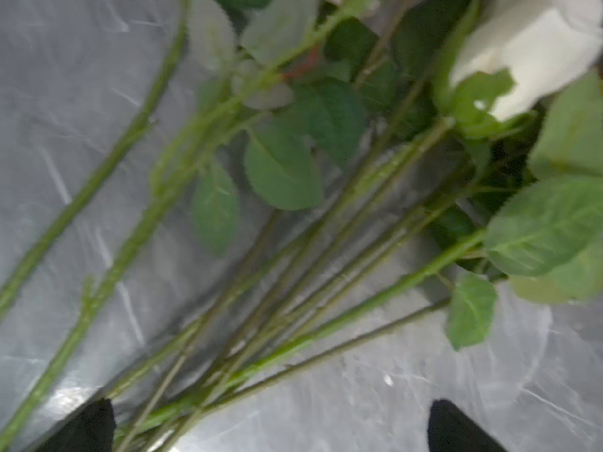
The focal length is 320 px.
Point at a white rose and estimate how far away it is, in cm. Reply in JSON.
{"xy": [542, 38], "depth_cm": 12.0}
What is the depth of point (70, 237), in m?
0.15
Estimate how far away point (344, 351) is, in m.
0.18
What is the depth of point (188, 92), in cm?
16.3
